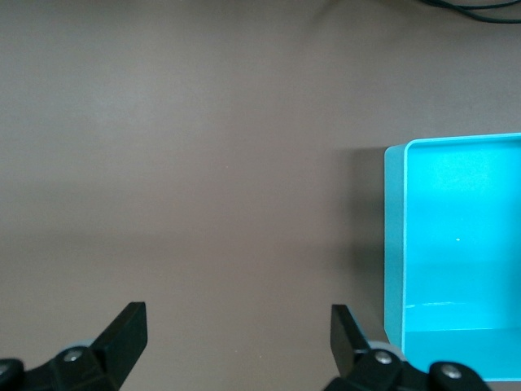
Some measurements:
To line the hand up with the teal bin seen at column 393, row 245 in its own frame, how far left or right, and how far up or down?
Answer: 196 mm to the right, 40 mm down
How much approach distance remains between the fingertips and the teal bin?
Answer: 269 mm
